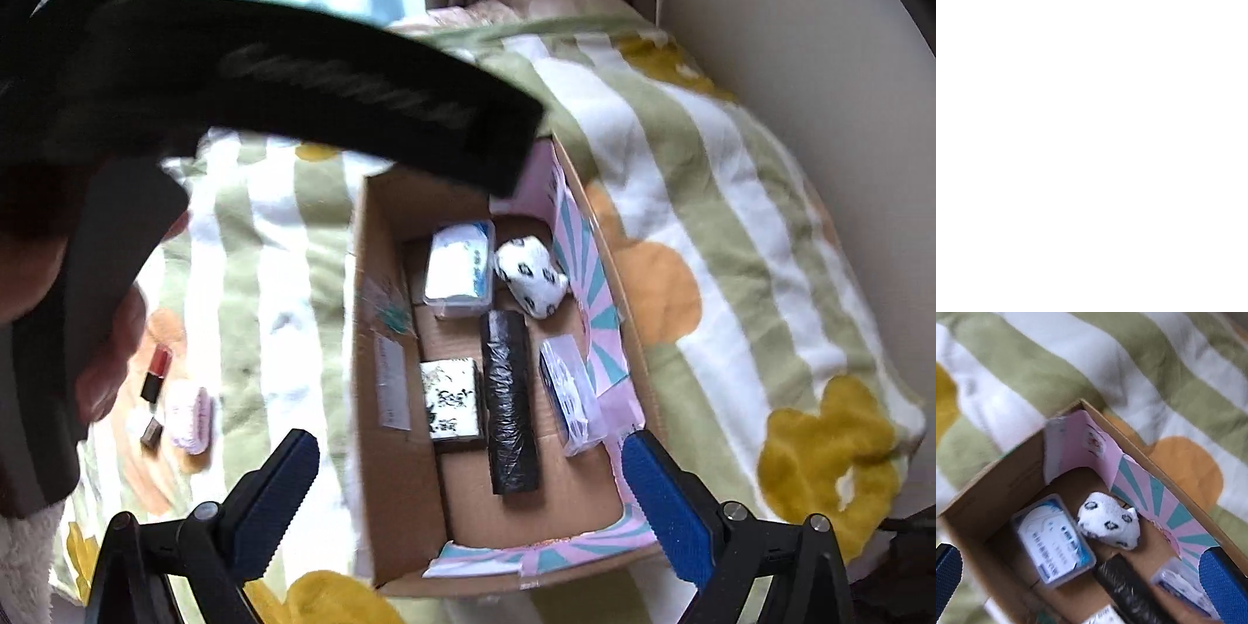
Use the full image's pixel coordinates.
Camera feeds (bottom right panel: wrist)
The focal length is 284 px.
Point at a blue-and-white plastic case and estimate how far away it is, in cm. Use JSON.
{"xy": [1053, 542], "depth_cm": 27.5}
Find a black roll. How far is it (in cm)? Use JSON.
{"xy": [1146, 612], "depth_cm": 25.6}
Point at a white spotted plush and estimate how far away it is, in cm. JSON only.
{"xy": [1109, 523], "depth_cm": 27.6}
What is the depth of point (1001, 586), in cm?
21.8
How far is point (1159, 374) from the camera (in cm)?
37.0
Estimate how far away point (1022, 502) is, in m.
0.30
